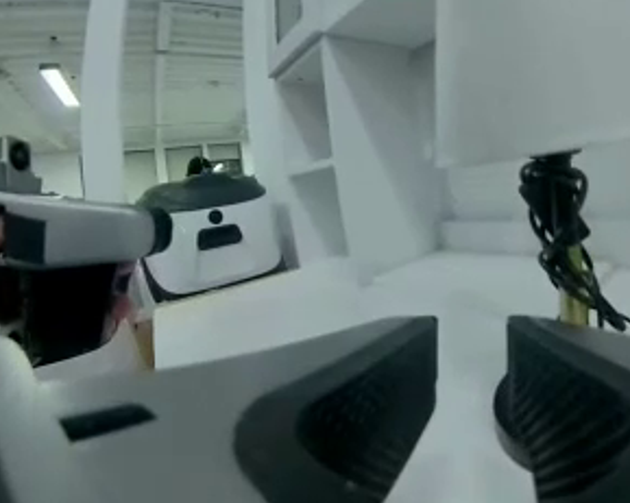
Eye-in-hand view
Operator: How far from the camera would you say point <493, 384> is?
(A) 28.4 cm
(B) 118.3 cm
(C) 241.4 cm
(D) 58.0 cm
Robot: A
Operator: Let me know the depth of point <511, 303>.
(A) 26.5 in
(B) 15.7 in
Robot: B
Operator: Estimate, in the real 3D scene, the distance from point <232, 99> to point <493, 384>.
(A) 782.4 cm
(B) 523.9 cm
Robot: B
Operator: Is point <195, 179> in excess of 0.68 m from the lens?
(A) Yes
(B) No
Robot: A
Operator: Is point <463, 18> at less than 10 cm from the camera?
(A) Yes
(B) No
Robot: B
